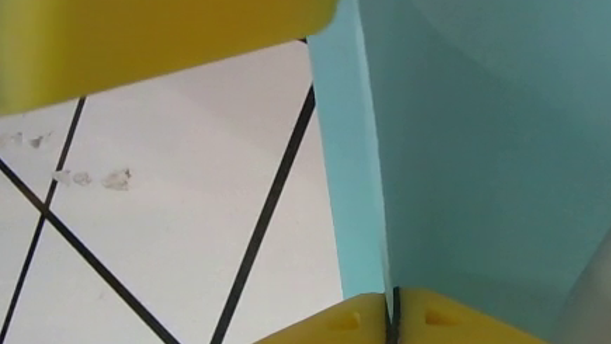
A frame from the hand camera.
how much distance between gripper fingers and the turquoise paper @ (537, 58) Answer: 2 inches
